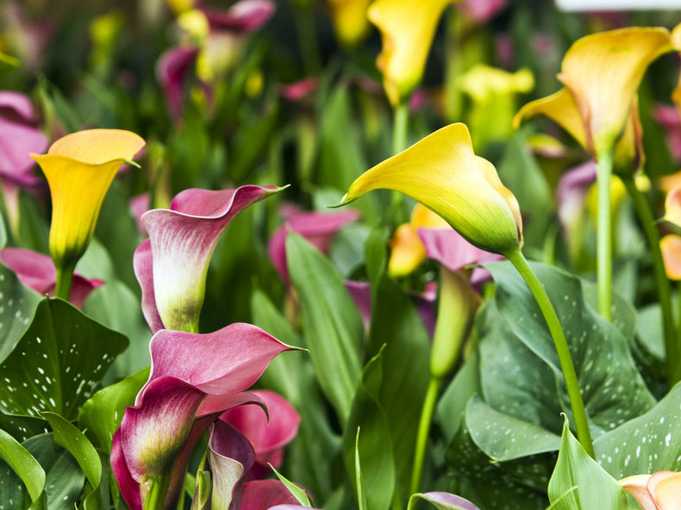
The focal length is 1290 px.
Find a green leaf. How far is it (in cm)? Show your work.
Location: (328, 322)
Edge pixels: (298, 235), (346, 417)
Span in the image = √((346 − 298)² + (417 − 235)²) = 188 px
Real span ≈ 11.5 cm
Depth = focal length × real span ÷ span in the image = 1290 × 11.5 ÷ 188 = 78.9 cm
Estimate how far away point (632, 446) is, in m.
0.67
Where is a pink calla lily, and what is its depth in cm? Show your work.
Location: (185, 252)
Edge pixels: (148, 325), (217, 191)
Span in the image = √((217 − 148)² + (325 − 191)²) = 151 px
Real span ≈ 7.2 cm
Depth = focal length × real span ÷ span in the image = 1290 × 7.2 ÷ 151 = 61.5 cm
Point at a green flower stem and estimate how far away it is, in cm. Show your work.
Location: (560, 348)
Edge pixels: (517, 248), (593, 454)
Span in the image = √((593 − 517)² + (454 − 248)²) = 220 px
Real span ≈ 10.8 cm
Depth = focal length × real span ÷ span in the image = 1290 × 10.8 ÷ 220 = 63.3 cm
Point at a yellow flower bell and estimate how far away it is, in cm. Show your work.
Location: (452, 189)
Edge pixels: (387, 158), (521, 226)
Span in the image = √((521 − 387)² + (226 − 158)²) = 150 px
Real span ≈ 7.1 cm
Depth = focal length × real span ÷ span in the image = 1290 × 7.1 ÷ 150 = 61.1 cm
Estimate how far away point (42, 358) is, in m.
0.66
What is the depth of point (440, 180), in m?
0.61
